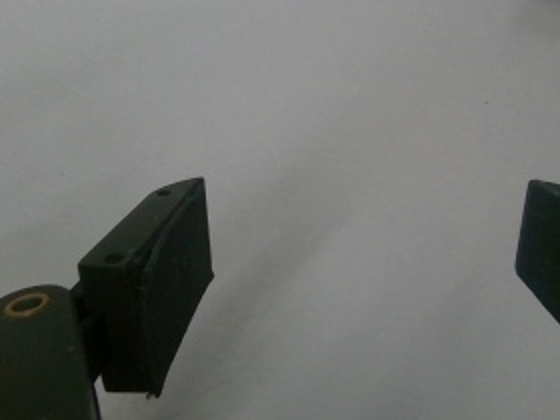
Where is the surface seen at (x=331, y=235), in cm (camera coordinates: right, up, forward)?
(2.0, -1.0, 16.8)

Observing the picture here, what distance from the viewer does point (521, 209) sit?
0.627ft

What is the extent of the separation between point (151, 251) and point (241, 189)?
95 millimetres

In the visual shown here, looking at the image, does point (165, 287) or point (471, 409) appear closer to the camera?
point (165, 287)

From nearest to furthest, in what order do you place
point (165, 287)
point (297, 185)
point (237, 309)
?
1. point (165, 287)
2. point (237, 309)
3. point (297, 185)

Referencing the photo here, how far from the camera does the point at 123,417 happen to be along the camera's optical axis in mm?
134

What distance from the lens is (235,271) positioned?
15.6 cm

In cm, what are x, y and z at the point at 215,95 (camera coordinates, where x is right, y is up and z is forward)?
(-2.6, 4.7, 18.1)

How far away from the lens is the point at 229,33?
0.19m

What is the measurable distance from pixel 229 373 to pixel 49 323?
88 mm

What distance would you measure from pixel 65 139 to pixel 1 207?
31 mm

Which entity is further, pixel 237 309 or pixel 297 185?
pixel 297 185

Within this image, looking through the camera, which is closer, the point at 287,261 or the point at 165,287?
the point at 165,287

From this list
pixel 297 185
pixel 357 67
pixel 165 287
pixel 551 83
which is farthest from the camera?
pixel 551 83

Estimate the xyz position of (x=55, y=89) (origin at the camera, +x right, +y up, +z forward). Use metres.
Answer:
(-0.083, 0.045, 0.168)

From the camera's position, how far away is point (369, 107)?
195mm

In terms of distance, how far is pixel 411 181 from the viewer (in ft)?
0.60

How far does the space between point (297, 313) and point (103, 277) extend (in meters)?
0.10

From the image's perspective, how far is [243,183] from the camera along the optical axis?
6.65 inches

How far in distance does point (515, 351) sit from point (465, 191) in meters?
0.07

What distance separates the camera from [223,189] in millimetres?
166

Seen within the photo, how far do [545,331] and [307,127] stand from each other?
0.13m

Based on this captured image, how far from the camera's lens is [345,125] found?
188mm
